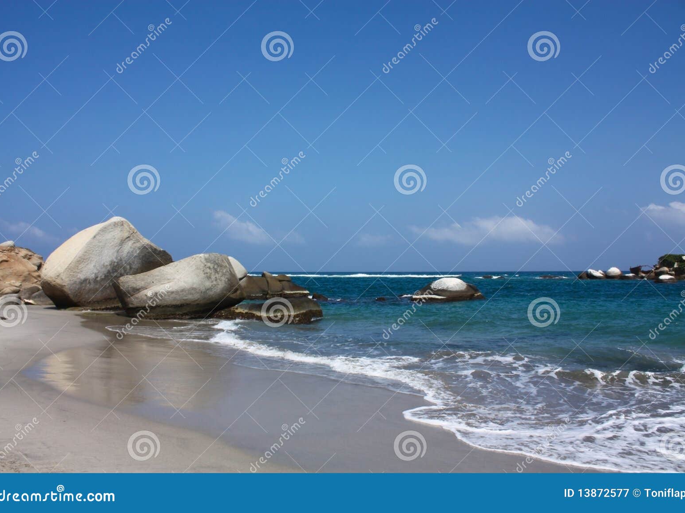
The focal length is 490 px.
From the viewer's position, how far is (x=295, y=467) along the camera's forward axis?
4.35 metres

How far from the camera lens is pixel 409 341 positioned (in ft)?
42.0

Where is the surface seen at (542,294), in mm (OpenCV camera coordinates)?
(12958, 2451, 31740)

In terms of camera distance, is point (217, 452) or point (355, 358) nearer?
point (217, 452)

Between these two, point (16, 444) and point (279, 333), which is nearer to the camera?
point (16, 444)

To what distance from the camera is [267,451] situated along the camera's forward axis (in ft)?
15.4

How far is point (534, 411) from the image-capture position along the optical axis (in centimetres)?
651

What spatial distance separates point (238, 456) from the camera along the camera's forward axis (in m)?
4.48

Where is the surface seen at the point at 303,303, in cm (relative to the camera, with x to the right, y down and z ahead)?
(-144, 172, 1811)

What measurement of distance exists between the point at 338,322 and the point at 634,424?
41.6ft

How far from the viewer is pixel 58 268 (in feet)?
56.7

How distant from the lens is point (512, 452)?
194 inches

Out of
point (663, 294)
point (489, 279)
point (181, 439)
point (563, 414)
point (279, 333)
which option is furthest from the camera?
point (489, 279)

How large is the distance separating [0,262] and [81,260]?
10.6 m

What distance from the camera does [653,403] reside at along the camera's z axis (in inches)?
274

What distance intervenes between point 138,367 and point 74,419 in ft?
11.3

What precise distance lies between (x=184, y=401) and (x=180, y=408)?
1.14 ft

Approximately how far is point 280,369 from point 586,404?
5.05 metres

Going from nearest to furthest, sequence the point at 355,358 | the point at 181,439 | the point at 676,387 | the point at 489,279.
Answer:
the point at 181,439 < the point at 676,387 < the point at 355,358 < the point at 489,279

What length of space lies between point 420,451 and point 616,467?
1.84 meters

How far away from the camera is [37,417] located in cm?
509

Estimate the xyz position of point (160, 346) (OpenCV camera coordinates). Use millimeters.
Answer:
(-4080, 2033, 11020)
